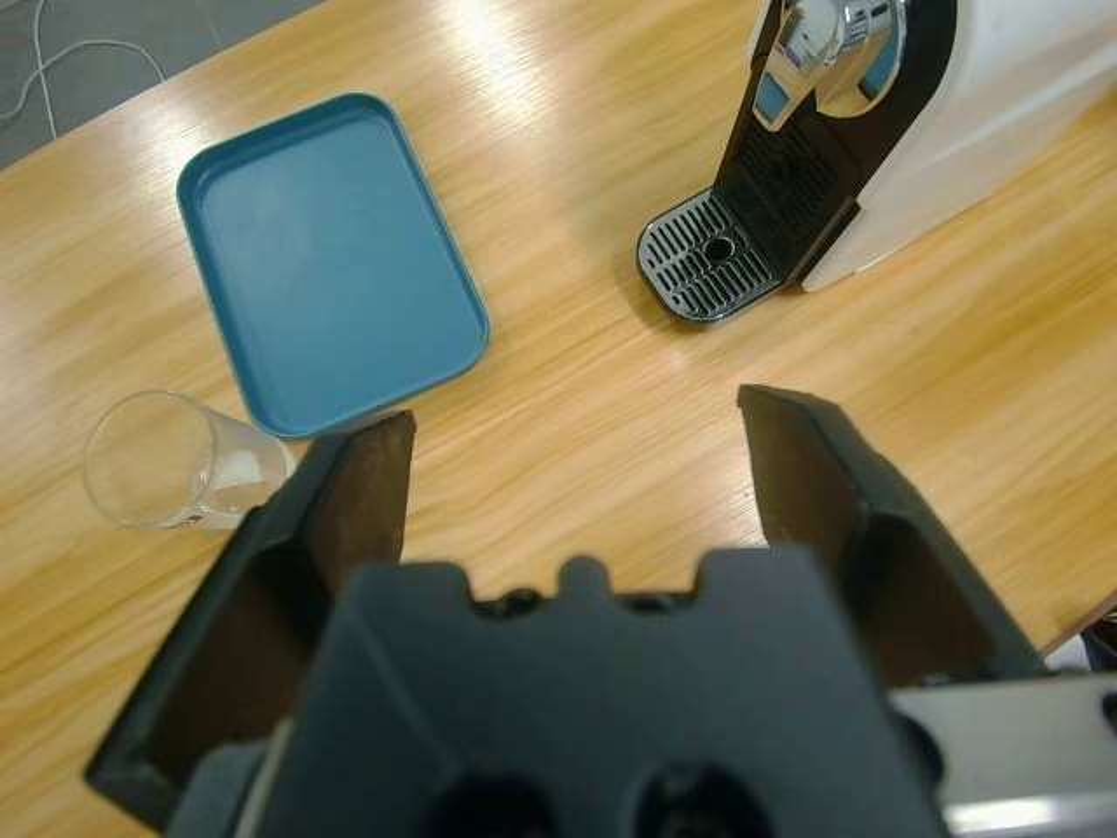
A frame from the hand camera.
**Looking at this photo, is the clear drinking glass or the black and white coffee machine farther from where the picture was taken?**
The more distant is the clear drinking glass.

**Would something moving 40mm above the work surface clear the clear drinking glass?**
no

